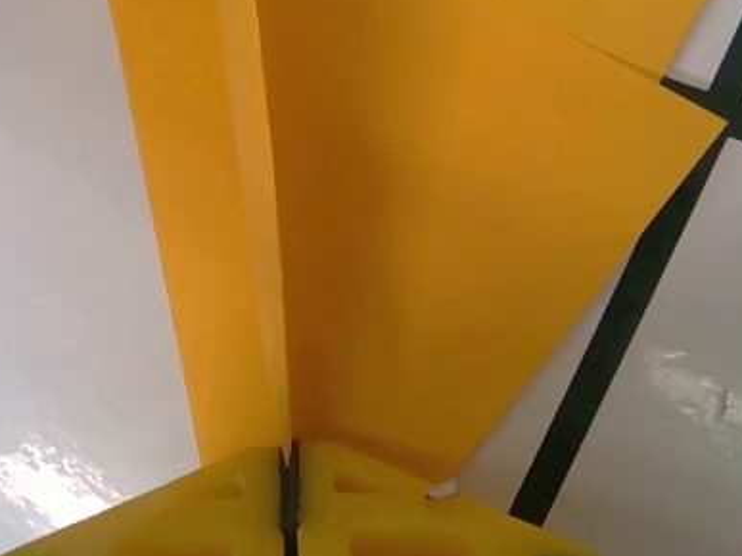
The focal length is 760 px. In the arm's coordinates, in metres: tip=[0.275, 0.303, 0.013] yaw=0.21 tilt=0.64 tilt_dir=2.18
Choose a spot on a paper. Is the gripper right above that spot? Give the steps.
Paper: pixel (430, 125)
Spot straight below the gripper: (299, 482)
Gap right in the picture ≈ 0.019 m
Gap up in the picture ≈ 0.043 m
Picture right, in the arm's axes = (cos(yaw), sin(yaw)) = (cos(0.21), sin(0.21)) = (0.978, 0.208)
Picture up, in the arm's axes = (-sin(yaw), cos(yaw)) = (-0.208, 0.978)
Move = gap right · picture right + gap up · picture up = 0.019 · (0.978, 0.208) + 0.043 · (-0.208, 0.978) = (0.010, 0.046) m
Target = tip + move = (0.275, 0.303) + (0.010, 0.046) = (0.285, 0.349) m
Distance to move = √(0.010² + 0.046²) = 0.047 m
Lined up (within 0.02 m)? 0.047 ≥ 0.02, so no
